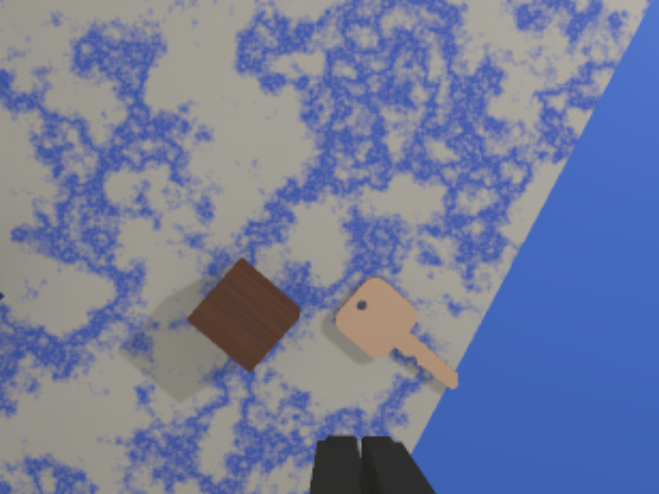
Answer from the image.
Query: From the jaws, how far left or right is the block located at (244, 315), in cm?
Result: 3.5 cm left
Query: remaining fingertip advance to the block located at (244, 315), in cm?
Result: 8.2 cm
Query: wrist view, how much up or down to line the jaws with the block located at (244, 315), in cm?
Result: 1.1 cm up
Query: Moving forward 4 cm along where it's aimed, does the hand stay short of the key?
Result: yes
